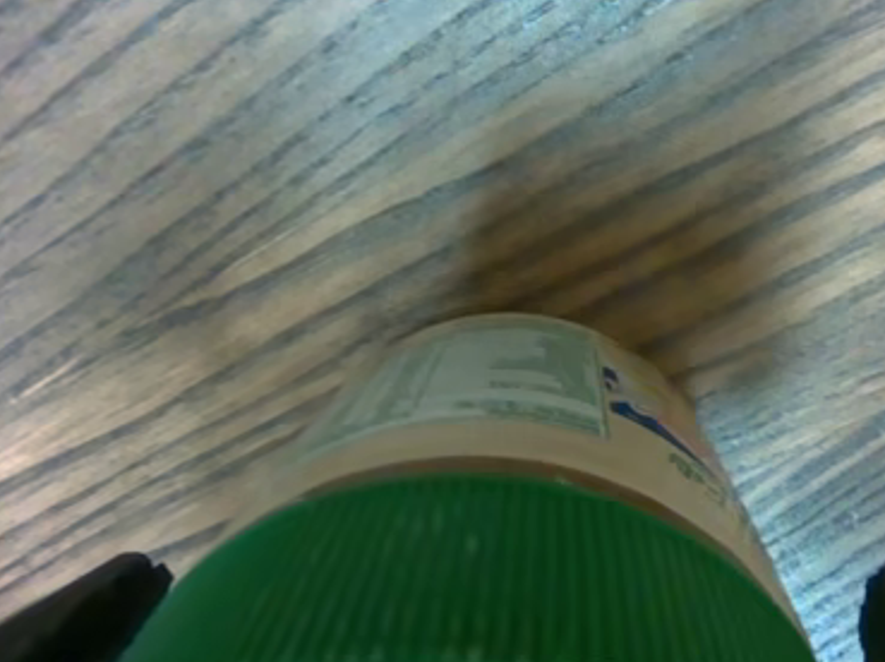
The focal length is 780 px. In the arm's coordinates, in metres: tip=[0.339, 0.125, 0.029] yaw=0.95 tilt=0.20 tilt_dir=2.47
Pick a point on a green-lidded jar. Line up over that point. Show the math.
Green-lidded jar: pixel (497, 586)
Spot straight below the gripper: (532, 475)
Gap right in the image ≈ -0.003 m
Gap up in the image ≈ 0.021 m, after correcting for the viewing angle (in raw pixels, the point is below the landing spot)
Image right, in the arm's axes = (cos(yaw), sin(yaw)) = (cos(0.95), sin(0.95)) = (0.582, 0.813)
Image up, in the arm's axes = (-sin(yaw), cos(yaw)) = (-0.813, 0.582)
Move = gap right × image right + gap up × image up = -0.003 × (0.582, 0.813) + 0.021 × (-0.813, 0.582) = (-0.019, 0.010) m
Goal = tip + move = (0.339, 0.125) + (-0.019, 0.010) = (0.320, 0.135) m
Length of the move = √((-0.019)² + 0.010²) = 0.021 m
Lined up to begin with (within 0.02 m)? 0.021 ≥ 0.02, so no
